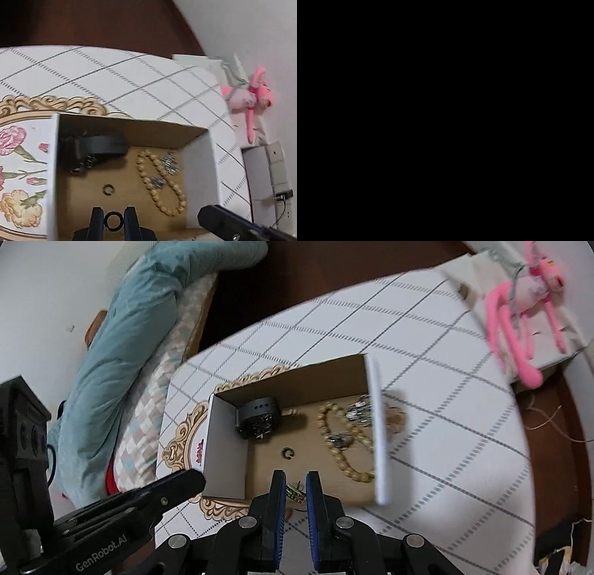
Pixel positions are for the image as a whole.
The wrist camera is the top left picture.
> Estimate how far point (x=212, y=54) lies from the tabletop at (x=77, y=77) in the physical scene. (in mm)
~987 mm
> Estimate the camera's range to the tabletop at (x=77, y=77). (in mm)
~277 mm
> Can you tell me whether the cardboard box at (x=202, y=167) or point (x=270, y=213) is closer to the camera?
the cardboard box at (x=202, y=167)
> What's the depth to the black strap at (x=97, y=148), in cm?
~18.5 cm
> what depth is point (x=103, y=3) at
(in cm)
~114.4 cm
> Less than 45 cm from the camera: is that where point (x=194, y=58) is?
no
